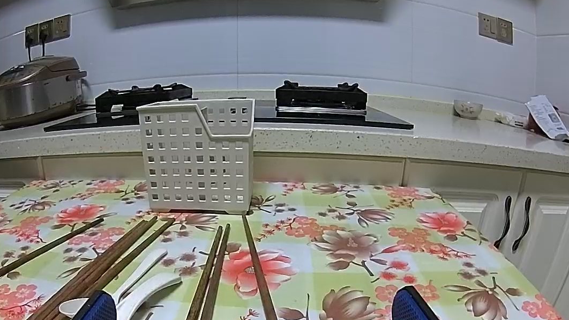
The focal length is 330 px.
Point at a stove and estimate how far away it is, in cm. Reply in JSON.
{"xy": [299, 103], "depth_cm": 72.4}
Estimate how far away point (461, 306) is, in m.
0.245
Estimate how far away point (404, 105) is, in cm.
103.3
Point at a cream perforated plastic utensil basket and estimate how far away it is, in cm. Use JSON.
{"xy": [197, 144], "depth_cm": 41.3}
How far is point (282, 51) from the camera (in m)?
1.022
